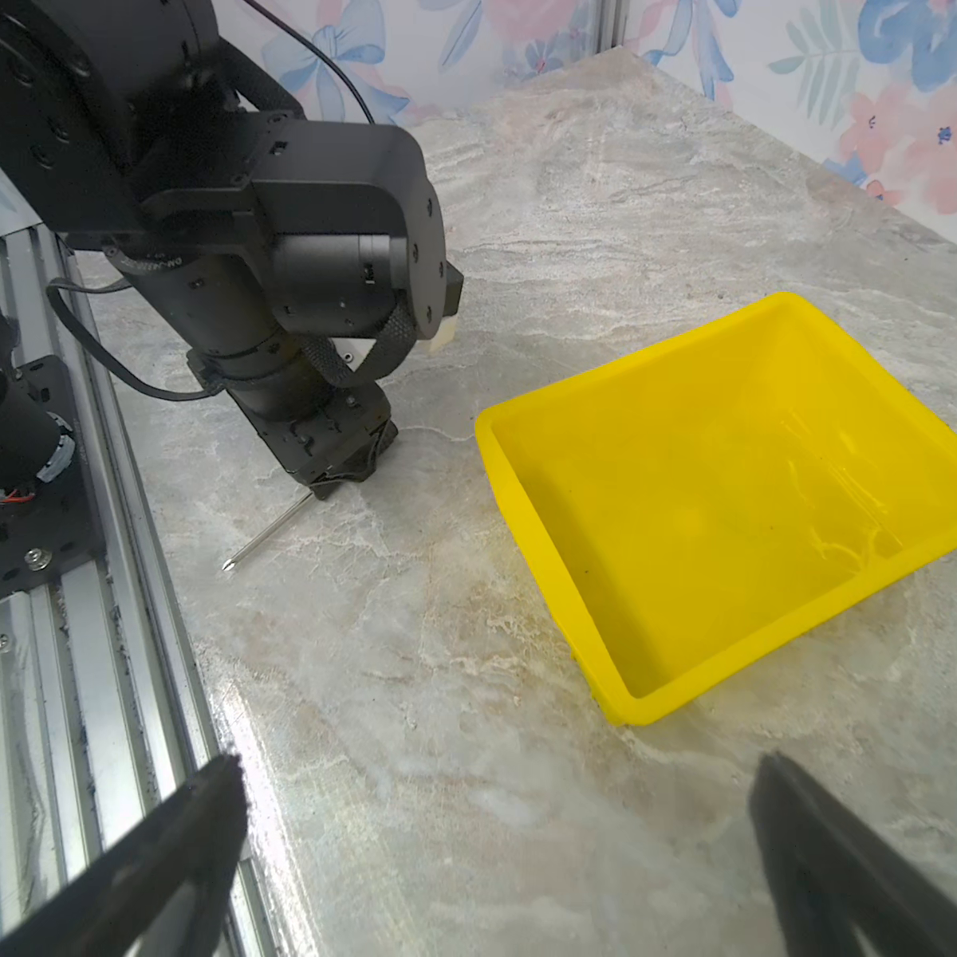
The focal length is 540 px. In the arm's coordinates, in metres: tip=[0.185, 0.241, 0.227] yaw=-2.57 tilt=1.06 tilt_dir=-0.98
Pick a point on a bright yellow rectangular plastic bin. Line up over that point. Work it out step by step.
Bright yellow rectangular plastic bin: pixel (729, 480)
Where the gripper would land: (507, 831)
Gap right in the image: about 0.155 m
Gap up in the image: about 0.191 m
Image right, in the arm's axes = (cos(yaw), sin(yaw)) = (cos(-2.57), sin(-2.57)) = (-0.841, -0.541)
Image up, in the arm's axes = (-sin(yaw), cos(yaw)) = (0.541, -0.841)
Move = gap right * image right + gap up * image up = 0.155 * (-0.841, -0.541) + 0.191 * (0.541, -0.841) = (-0.027, -0.244) m
New position = tip + move = (0.185, 0.241) + (-0.027, -0.244) = (0.158, -0.003) m
Distance to move = sqrt((-0.027)^2 + (-0.244)^2) = 0.245 m
Lined up to begin with (within 0.02 m)? 0.245 >= 0.02, so no
